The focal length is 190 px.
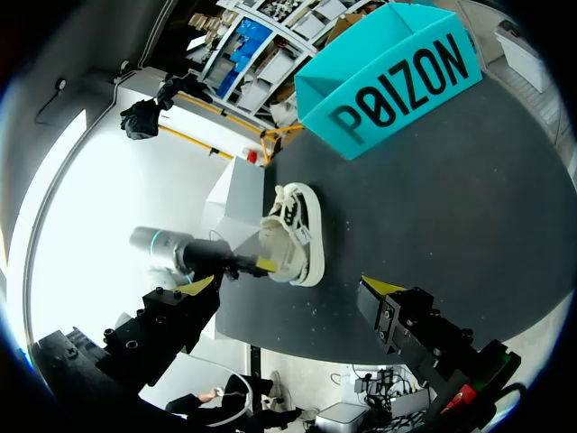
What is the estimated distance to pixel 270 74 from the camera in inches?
67.06

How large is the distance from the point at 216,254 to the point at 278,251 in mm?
120

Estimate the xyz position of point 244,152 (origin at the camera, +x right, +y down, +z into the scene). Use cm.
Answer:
(-58.5, -82.5, 241.5)

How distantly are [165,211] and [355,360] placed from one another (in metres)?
1.889

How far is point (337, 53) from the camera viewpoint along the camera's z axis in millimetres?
384

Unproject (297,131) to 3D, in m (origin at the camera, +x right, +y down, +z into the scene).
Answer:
(0.106, -1.011, 2.188)

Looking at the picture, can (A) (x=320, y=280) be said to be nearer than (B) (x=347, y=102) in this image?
No

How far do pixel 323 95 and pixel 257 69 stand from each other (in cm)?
186.3

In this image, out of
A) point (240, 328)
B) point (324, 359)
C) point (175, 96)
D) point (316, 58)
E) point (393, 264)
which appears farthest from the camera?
point (175, 96)

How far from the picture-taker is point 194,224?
1719 mm

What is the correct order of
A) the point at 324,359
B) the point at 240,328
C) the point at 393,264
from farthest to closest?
the point at 240,328 > the point at 324,359 > the point at 393,264

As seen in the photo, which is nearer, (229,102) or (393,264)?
(393,264)

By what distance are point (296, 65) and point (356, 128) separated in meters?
1.982

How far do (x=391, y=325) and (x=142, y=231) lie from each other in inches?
20.01

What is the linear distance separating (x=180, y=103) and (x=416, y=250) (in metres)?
2.497

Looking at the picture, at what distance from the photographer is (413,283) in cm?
22.1

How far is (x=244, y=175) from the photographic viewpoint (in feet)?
2.309

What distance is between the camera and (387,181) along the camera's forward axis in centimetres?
31.4

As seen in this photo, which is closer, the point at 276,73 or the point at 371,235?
the point at 371,235

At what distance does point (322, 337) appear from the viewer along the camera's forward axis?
0.309 m

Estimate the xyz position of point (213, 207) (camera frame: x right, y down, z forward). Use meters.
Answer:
(-0.403, -0.030, 0.965)

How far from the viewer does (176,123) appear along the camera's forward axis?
192.7cm

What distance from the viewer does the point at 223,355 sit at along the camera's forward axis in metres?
1.339
